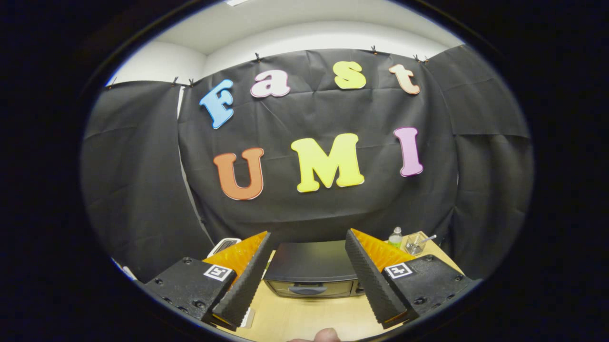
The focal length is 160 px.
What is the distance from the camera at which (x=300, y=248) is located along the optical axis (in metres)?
0.490

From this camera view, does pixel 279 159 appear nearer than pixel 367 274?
No

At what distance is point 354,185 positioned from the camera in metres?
0.748

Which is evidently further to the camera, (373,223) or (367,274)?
(373,223)

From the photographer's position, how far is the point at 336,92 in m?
0.710

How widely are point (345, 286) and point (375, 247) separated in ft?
1.152

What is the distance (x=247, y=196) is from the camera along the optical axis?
0.771 metres

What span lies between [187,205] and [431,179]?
1.488 m

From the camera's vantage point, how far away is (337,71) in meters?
0.690

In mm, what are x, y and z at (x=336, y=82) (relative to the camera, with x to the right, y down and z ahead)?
(154, -601, 702)

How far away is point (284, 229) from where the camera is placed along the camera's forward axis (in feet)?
2.502

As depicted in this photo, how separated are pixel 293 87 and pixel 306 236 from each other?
935 millimetres

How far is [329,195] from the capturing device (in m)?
0.755

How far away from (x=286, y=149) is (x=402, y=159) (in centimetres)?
60.5

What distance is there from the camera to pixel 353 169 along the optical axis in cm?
74.4

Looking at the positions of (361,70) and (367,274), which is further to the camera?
(361,70)

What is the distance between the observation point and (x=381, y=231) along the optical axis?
75.6 centimetres

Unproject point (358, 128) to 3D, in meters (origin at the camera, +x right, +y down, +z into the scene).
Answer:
(0.256, -0.286, 0.731)

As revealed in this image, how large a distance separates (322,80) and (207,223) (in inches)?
47.84

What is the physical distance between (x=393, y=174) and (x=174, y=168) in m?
1.231

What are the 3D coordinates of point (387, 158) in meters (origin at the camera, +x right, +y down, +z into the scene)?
(0.402, -0.111, 0.718)
